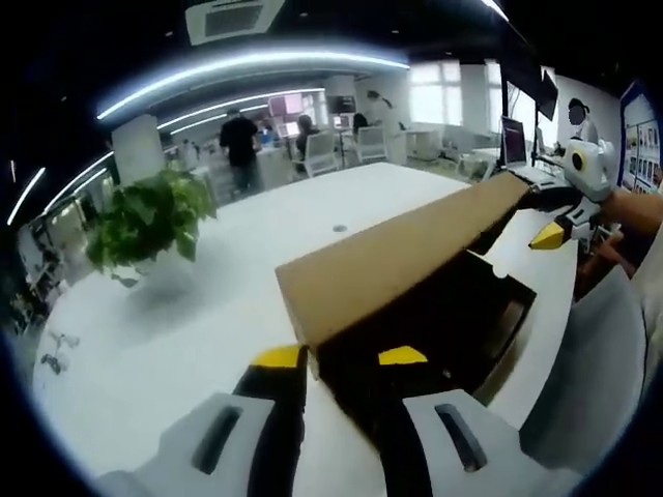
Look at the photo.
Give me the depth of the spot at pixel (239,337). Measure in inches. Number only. 13
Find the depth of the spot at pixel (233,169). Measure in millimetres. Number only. 2467
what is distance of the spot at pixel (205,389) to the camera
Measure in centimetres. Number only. 24
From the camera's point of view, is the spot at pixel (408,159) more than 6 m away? No
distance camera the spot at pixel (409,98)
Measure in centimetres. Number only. 443
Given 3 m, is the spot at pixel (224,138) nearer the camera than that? Yes
